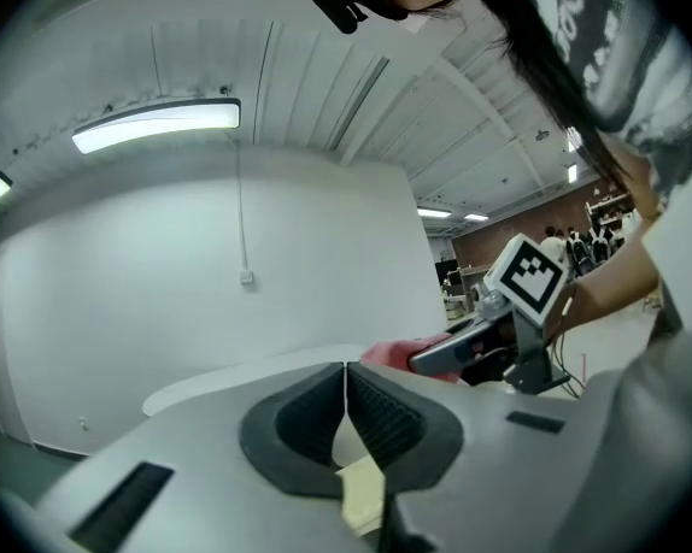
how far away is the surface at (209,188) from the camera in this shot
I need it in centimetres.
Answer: Maybe 116.4 cm.
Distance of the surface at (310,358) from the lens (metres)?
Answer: 1.054 m, roughly.
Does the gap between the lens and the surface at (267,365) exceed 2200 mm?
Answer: no
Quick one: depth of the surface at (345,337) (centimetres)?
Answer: Depth: 145.2 cm.
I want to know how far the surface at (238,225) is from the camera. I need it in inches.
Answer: 48.6 in or so.
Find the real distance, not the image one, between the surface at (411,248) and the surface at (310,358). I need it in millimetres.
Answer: My estimate is 1567 mm.
